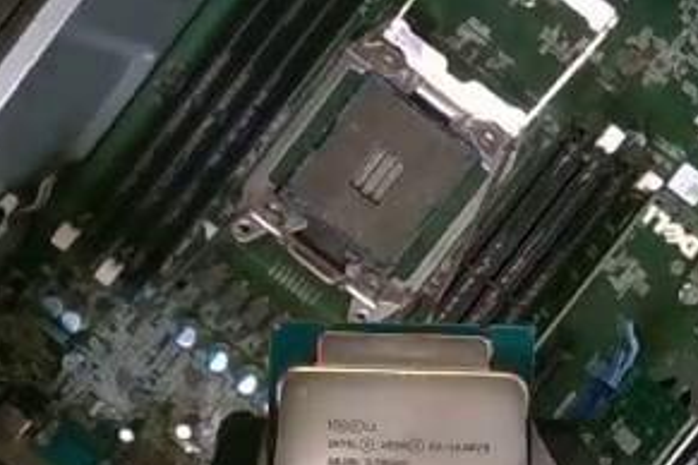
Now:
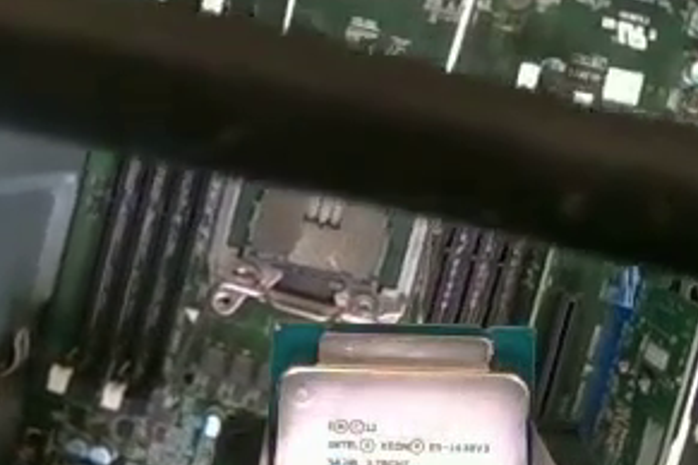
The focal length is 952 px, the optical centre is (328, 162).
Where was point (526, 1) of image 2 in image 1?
[635, 69]
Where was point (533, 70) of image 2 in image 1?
[618, 135]
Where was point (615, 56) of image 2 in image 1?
[693, 153]
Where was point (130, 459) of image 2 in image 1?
[97, 335]
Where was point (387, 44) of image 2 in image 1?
[491, 55]
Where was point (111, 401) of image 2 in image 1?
[104, 276]
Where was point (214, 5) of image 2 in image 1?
out of view
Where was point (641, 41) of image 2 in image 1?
out of view
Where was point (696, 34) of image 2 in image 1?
out of view
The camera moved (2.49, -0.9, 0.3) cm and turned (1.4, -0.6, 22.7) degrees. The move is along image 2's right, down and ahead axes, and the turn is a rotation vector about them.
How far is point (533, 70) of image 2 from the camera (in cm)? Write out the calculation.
Match in image 1: (618, 135)
Lens distortion: small
Corrected for the turn = (618, 135) rotated by (-1.4, 0.6, -22.7) degrees = (600, 46)
Disparity in x = 600 - 533 = 67 px
Pixels from centre = 600 - 328 = 272 px
Depth = (focal length * move right - pixels from centre * move ahead) / disparity = (952 * 2.49 - 272 * 0.3) / 67 = (2370.48 - 81.6) / 67 = 2288.88 / 67 = 34.2 cm
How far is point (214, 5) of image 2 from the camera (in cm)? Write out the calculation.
Match in image 1: out of view, so can't triangulate
Depth by eye ≈ 33.4 cm
